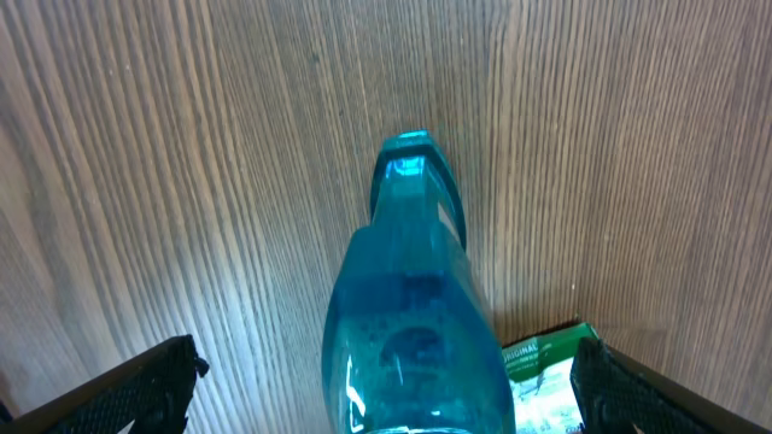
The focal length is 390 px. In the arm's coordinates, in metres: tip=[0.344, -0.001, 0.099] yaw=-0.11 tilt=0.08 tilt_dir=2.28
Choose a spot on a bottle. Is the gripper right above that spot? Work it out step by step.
Bottle: pixel (414, 375)
Where the gripper would land: (398, 198)
Error right in the picture ~ 0.006 m
Error up in the picture ~ 0.018 m, ignoring height (the point only appears below the landing spot because of the viewpoint)
Picture right, in the arm's axes = (cos(yaw), sin(yaw)) = (cos(-0.11), sin(-0.11)) = (0.994, -0.110)
Picture up, in the arm's axes = (-sin(yaw), cos(yaw)) = (0.110, 0.994)
Move = error right * picture right + error up * picture up = 0.006 * (0.994, -0.110) + 0.018 * (0.110, 0.994) = (0.008, 0.017) m
New position = tip + move = (0.344, -0.001) + (0.008, 0.017) = (0.352, 0.016) m
Distance to move = sqrt(0.008**2 + 0.017**2) = 0.019 m
Lined up (within 0.02 m)? 0.019 < 0.02, so yes
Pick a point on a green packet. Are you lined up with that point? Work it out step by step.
Green packet: pixel (537, 357)
Where the gripper would land: (398, 198)
Error right in the picture ~ 0.076 m
Error up in the picture ~ -0.080 m
Picture right, in the arm's axes = (cos(yaw), sin(yaw)) = (cos(-0.11), sin(-0.11)) = (0.994, -0.110)
Picture up, in the arm's axes = (-sin(yaw), cos(yaw)) = (0.110, 0.994)
Move = error right * picture right + error up * picture up = 0.076 * (0.994, -0.110) + (-0.080) * (0.110, 0.994) = (0.067, -0.088) m
New position = tip + move = (0.344, -0.001) + (0.067, -0.088) = (0.411, -0.089) m
Distance to move = sqrt(0.067**2 + (-0.088)**2) = 0.111 m
Lined up (within 0.02 m)? 0.111 >= 0.02, so no
